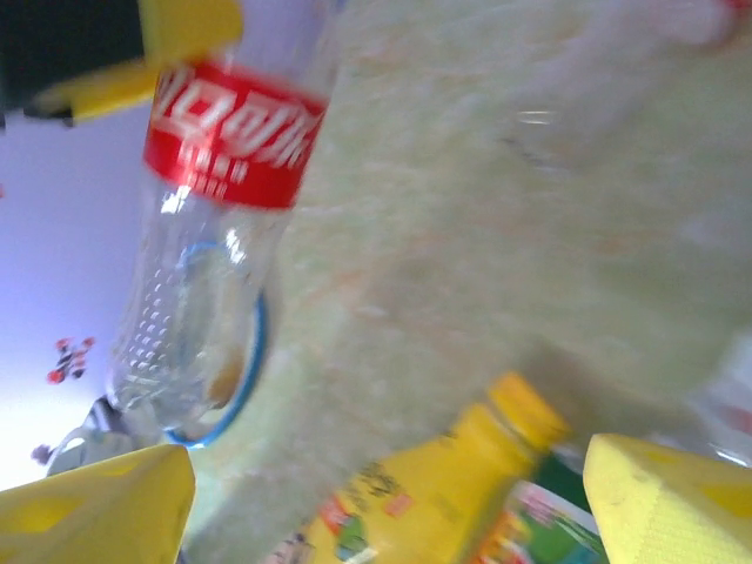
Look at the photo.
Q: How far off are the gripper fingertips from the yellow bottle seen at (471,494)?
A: 152 millimetres
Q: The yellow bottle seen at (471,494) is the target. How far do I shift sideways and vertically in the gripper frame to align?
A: right by 43 millimetres and down by 115 millimetres
